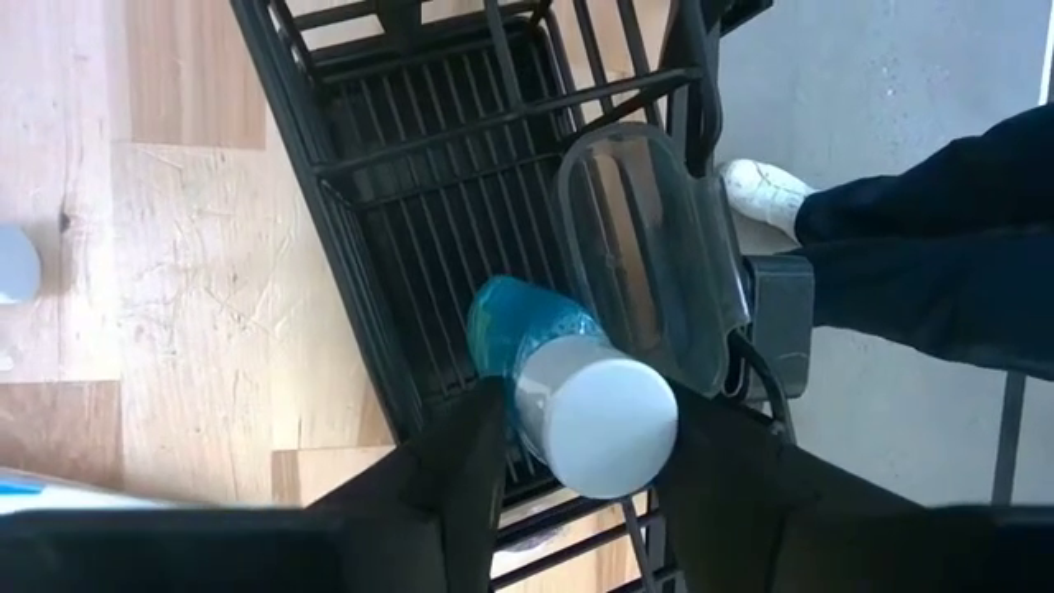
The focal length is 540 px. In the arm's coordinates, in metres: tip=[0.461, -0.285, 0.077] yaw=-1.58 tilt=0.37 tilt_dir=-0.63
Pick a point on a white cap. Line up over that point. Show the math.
White cap: at (596, 427)
Where the gripper would land: (579, 394)
Error right in the picture ≈ -0.007 m (measured in the arm's xy plane; from this camera angle, the point appears right of the landing spot)
Error up in the picture ≈ 0.001 m
Picture right, in the arm's axes = (cos(yaw), sin(yaw)) = (cos(-1.58), sin(-1.58)) = (-0.009, -1.000)
Picture up, in the arm's axes = (-sin(yaw), cos(yaw)) = (1.000, -0.009)
Move = error right × picture right + error up × picture up = -0.007 × (-0.009, -1.000) + 0.001 × (1.000, -0.009) = (0.001, 0.007) m
Goal = tip + move = (0.461, -0.285) + (0.001, 0.007) = (0.462, -0.278) m
Distance to move = √(0.001² + 0.007²) = 0.007 m
Lined up before moving (within 0.02 m)? 0.007 < 0.02, so yes
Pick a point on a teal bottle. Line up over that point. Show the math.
Teal bottle: at (503, 322)
Where the gripper would land: (579, 394)
Error right in the picture ≈ -0.014 m
Error up in the picture ≈ 0.014 m
Picture right, in the arm's axes = (cos(yaw), sin(yaw)) = (cos(-1.58), sin(-1.58)) = (-0.009, -1.000)
Picture up, in the arm's axes = (-sin(yaw), cos(yaw)) = (1.000, -0.009)
Move = error right × picture right + error up × picture up = -0.014 × (-0.009, -1.000) + 0.014 × (1.000, -0.009) = (0.014, 0.014) m
Goal = tip + move = (0.461, -0.285) + (0.014, 0.014) = (0.475, -0.271) m
Distance to move = √(0.014² + 0.014²) = 0.01980 m
Lined up before moving (within 0.02 m)? 0.01980 < 0.02, so yes
